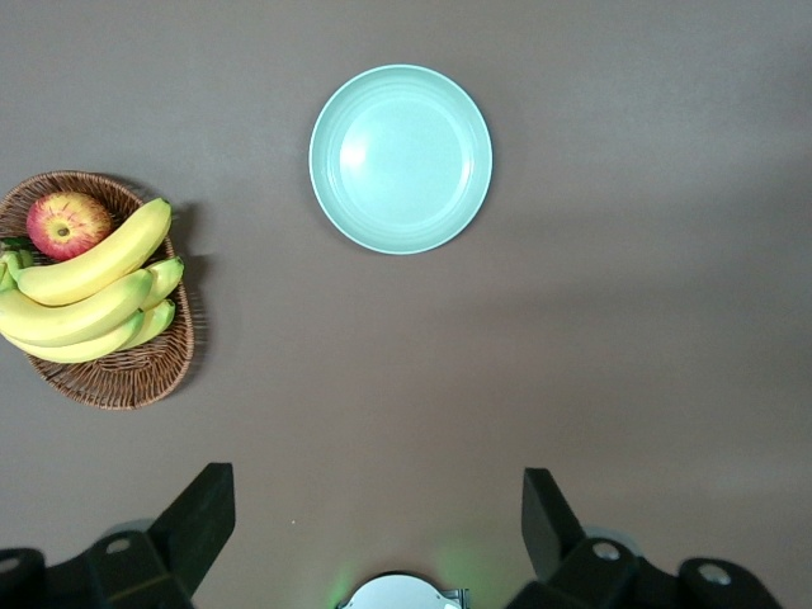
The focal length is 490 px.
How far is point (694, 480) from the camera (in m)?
0.671
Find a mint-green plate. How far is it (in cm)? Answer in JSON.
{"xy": [401, 155], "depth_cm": 55.2}
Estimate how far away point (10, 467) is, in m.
0.639
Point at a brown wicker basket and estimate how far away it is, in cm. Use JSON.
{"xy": [131, 379], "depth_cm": 59.7}
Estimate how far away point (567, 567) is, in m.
0.100
